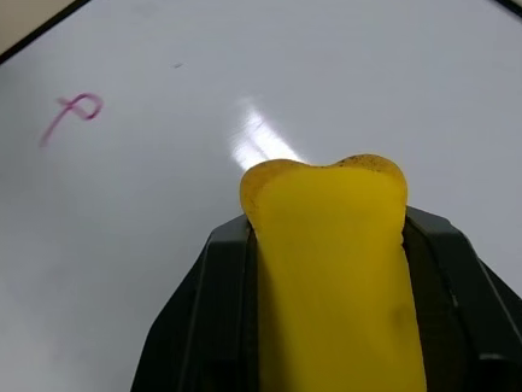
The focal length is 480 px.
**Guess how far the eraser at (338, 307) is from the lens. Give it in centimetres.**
8.1 centimetres

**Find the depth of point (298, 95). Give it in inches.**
6.1 inches

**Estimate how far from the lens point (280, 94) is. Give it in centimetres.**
15.6 centimetres

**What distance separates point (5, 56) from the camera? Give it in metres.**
0.190 metres

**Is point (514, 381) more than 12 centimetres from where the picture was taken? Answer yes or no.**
No

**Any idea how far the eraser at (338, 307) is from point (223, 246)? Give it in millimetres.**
22 millimetres

